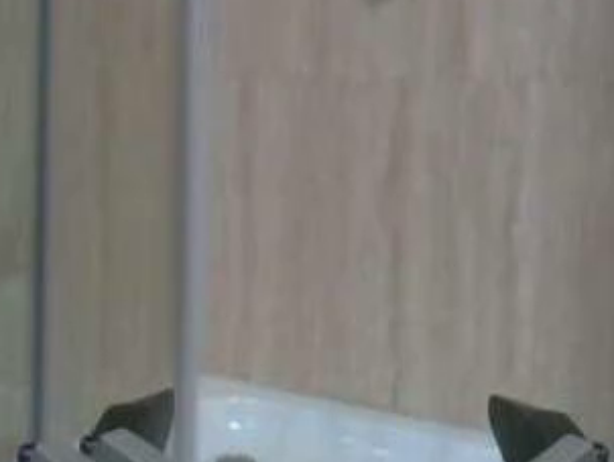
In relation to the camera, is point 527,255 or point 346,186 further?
point 346,186

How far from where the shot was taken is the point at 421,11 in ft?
3.722

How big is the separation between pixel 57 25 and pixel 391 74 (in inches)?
30.98

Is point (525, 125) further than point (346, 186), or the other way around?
point (346, 186)

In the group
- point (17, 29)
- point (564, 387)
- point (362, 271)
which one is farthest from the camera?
point (362, 271)

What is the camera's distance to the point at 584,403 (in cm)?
106.7

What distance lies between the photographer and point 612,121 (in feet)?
3.407

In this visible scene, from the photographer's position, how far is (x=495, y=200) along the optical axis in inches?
43.47

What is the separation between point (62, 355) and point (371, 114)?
80.2cm

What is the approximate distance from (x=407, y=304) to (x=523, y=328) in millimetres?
193

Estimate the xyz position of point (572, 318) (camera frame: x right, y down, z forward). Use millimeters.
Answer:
(426, 104, 1068)

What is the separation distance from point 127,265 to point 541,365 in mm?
827

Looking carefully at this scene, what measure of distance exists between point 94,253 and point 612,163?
2.841 ft

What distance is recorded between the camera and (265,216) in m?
1.245

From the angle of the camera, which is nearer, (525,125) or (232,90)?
(525,125)

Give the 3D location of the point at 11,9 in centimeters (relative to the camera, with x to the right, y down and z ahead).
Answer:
(-20.8, -11.7, 45.9)

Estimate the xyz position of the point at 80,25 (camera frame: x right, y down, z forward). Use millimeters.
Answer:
(-152, -103, 439)

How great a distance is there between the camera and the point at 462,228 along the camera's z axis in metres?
1.124

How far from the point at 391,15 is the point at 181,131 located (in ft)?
2.568

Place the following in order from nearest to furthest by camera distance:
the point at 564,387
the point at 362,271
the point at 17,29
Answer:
the point at 17,29 < the point at 564,387 < the point at 362,271

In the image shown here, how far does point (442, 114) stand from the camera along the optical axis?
1128 millimetres

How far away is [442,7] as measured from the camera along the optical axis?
112.2 centimetres

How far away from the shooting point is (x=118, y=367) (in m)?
0.452
